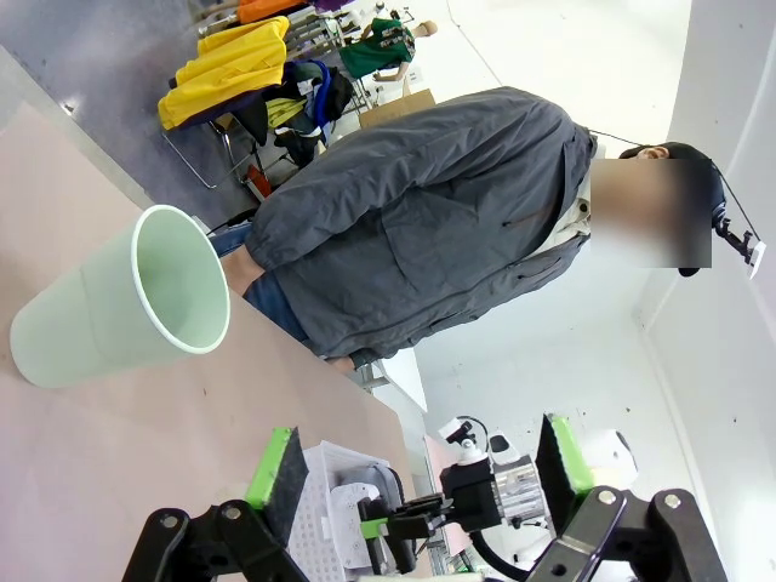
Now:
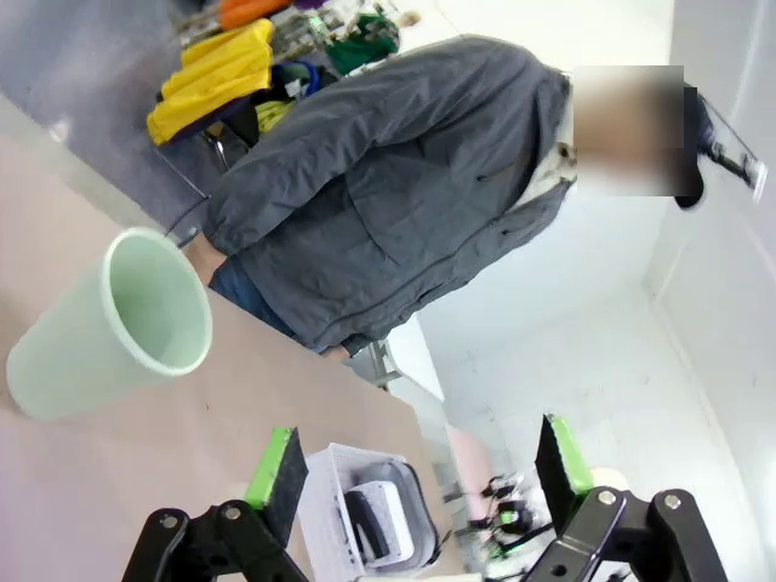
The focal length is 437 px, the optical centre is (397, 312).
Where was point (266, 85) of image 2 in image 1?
[278, 81]
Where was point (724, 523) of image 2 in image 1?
hidden
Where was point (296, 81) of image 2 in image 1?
[308, 81]
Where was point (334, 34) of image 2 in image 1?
[349, 37]
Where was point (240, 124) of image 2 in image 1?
[249, 117]
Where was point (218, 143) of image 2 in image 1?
[226, 135]
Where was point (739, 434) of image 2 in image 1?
[717, 468]
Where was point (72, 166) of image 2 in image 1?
[80, 143]
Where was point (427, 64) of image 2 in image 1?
moved
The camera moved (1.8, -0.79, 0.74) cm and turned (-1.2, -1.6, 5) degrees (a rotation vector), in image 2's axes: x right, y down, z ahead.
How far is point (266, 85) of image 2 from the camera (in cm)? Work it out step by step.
In image 1: (278, 81)
Lens distortion: too large to triangulate
Depth by eye ≈ 166.4 cm
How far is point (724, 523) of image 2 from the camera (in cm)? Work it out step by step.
In image 1: hidden, so can't triangulate
Depth by eye ≈ 233.8 cm
